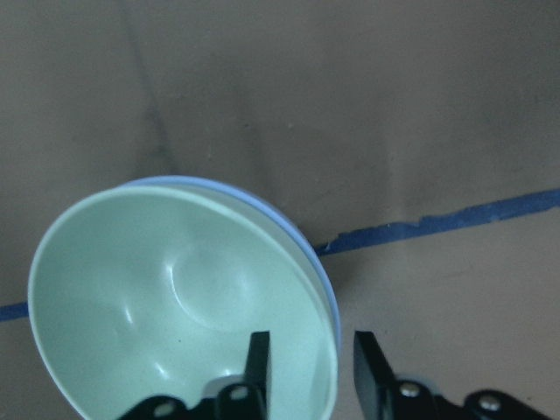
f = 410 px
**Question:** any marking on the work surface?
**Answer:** Yes, a strip of dark blue tape or paint with a ragged edge runs across it.

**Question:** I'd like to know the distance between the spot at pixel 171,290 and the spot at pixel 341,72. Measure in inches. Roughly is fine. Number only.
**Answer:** 6

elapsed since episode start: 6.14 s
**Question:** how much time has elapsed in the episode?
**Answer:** 6.14 s

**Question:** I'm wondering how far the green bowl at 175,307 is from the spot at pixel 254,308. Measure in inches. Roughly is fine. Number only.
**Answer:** 2

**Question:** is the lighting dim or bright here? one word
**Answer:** Dim

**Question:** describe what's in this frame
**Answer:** A wrist or gripper camera looks down at a pale green bowl nested in a light blue one on a gray-brown surface with a blue line, with black gripper fingers at the bottom.

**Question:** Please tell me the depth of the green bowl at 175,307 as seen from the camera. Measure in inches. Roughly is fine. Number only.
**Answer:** 9

